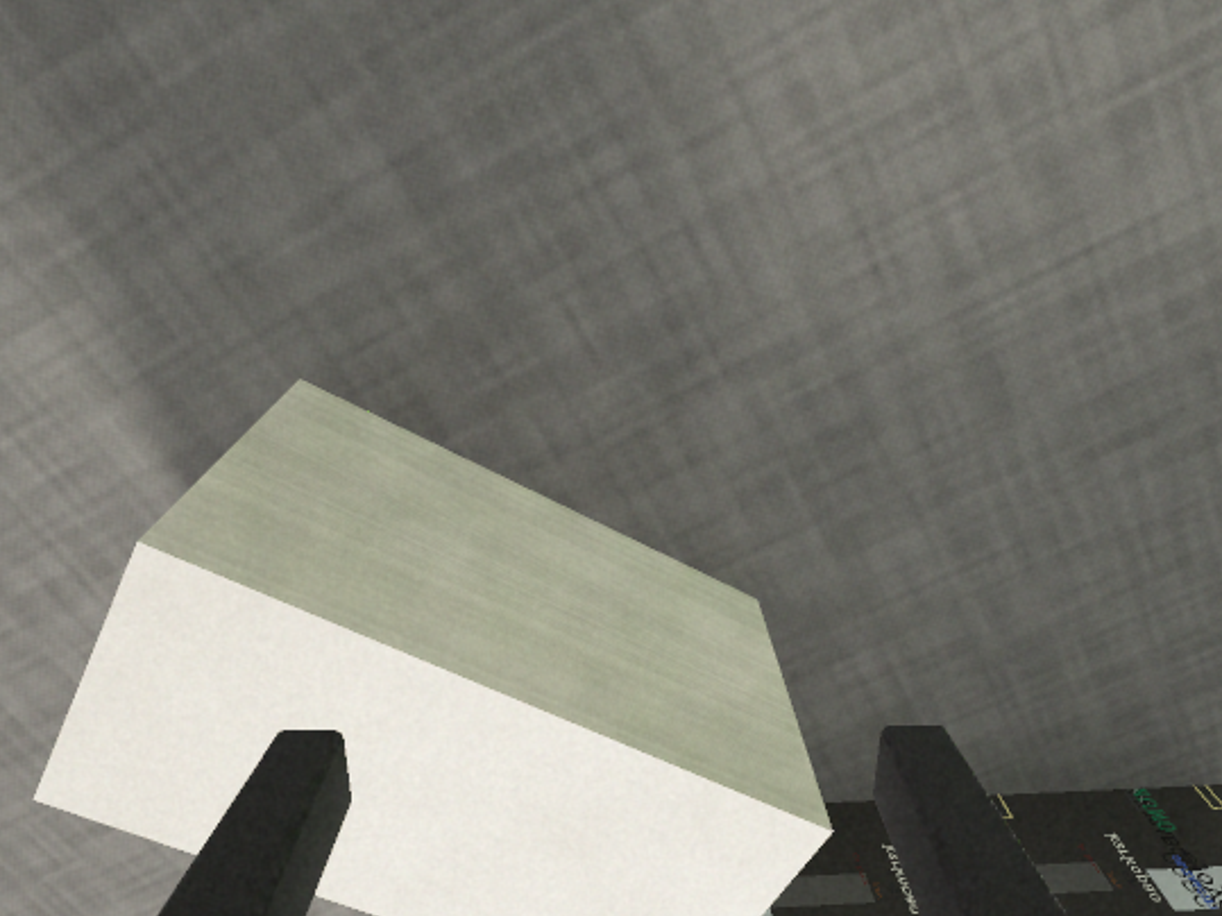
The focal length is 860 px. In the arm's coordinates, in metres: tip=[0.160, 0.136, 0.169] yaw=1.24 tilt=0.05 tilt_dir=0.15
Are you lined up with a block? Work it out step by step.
Block: pixel (465, 694)
Going straight down, the gripper lands at: (603, 467)
Offset right in the image ≈ -0.022 m
Offset up in the image ≈ -0.006 m
Image right, in the arm's axes = (cos(yaw), sin(yaw)) = (cos(1.24), sin(1.24)) = (0.325, 0.946)
Image up, in the arm's axes = (-sin(yaw), cos(yaw)) = (-0.946, 0.325)
Move = offset right × image right + offset up × image up = -0.022 × (0.325, 0.946) + (-0.006) × (-0.946, 0.325) = (-0.001, -0.023) m
New position = tip + move = (0.160, 0.136) + (-0.001, -0.023) = (0.159, 0.113) m
Distance to move = √((-0.001)² + (-0.023)²) = 0.023 m
Lined up (within 0.02 m)? 0.023 ≥ 0.02, so no
